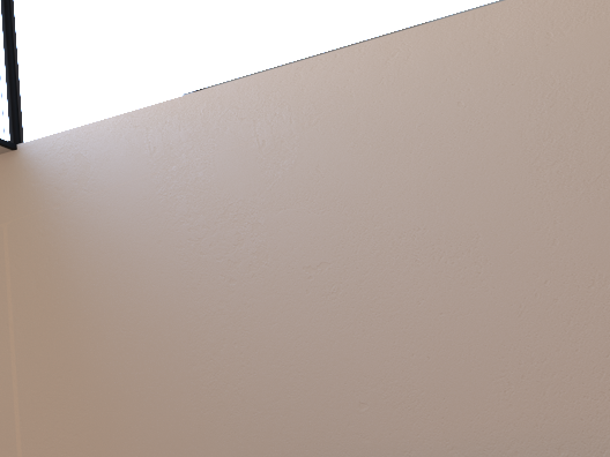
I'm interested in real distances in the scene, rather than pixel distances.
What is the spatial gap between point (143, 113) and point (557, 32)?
1.08 metres

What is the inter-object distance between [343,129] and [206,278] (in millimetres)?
500

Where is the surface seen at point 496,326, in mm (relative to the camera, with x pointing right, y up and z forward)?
(409, -209, 2244)

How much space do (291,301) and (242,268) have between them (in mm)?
159

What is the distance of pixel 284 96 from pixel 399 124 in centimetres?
32

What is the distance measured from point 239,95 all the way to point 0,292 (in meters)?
0.86

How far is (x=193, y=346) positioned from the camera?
98.9 inches

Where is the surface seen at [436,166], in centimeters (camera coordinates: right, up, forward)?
(30, 14, 237)

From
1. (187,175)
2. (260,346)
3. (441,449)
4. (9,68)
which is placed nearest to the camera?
(441,449)

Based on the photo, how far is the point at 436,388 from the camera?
2268 millimetres

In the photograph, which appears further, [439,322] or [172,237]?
[172,237]

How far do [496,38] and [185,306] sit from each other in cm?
99

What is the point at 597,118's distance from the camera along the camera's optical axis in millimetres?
2258

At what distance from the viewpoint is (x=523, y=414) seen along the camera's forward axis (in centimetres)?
219

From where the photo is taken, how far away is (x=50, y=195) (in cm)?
278

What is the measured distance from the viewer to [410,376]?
7.52 feet

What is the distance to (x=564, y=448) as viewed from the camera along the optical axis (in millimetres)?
2148

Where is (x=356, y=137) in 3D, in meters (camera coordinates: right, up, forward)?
(0.12, 0.22, 2.46)

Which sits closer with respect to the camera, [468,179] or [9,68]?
[468,179]

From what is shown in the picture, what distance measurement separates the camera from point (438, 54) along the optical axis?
2435mm

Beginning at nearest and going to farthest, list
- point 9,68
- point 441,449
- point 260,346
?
point 441,449, point 260,346, point 9,68

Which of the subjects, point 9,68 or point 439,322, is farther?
point 9,68

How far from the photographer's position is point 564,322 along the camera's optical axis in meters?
2.19
